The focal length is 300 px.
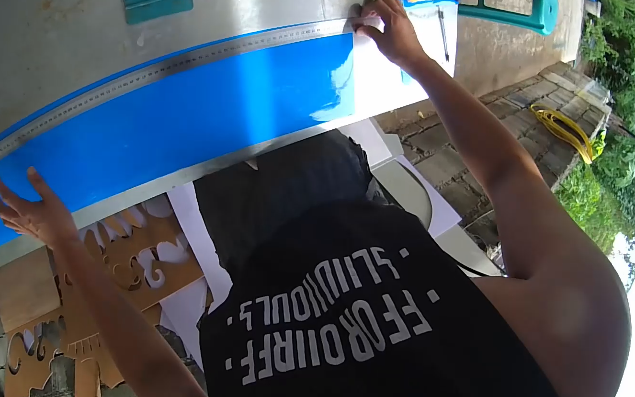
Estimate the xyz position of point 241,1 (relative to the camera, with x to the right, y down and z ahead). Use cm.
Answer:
(-10.5, -29.1, 35.2)

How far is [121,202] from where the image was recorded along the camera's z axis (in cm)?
44.1

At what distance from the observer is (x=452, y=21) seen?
55.4 cm

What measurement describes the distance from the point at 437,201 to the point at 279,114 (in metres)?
0.948

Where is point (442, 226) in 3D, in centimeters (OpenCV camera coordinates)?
(53.4, 12.1, 117.0)

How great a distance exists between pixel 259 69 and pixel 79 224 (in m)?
0.436

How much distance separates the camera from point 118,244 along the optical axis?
109.2 cm

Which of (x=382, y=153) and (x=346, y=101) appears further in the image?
(x=382, y=153)

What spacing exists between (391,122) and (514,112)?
1.188 m

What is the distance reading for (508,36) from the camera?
1896mm

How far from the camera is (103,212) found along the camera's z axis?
1.411 feet

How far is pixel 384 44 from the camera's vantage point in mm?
438

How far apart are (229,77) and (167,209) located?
95.7 cm

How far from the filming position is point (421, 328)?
0.640 feet

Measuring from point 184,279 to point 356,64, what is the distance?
96.2 centimetres

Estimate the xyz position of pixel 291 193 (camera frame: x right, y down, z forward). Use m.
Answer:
(-0.047, -0.008, 0.536)

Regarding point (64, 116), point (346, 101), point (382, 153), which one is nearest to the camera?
point (64, 116)

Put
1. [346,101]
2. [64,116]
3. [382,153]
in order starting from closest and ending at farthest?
[64,116] → [346,101] → [382,153]

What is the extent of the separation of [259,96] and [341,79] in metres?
0.172

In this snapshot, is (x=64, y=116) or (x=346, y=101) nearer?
(x=64, y=116)

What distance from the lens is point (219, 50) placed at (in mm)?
380

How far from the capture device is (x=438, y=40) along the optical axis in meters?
0.573
